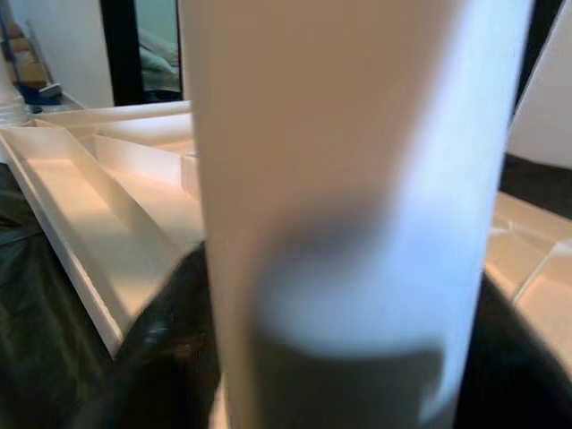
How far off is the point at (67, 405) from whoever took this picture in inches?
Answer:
about 6 in
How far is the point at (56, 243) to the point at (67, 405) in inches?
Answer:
about 4 in
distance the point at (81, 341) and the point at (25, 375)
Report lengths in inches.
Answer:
about 1 in
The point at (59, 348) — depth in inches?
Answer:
about 7 in
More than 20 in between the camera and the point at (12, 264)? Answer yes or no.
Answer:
no
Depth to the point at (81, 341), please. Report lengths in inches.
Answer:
about 7 in
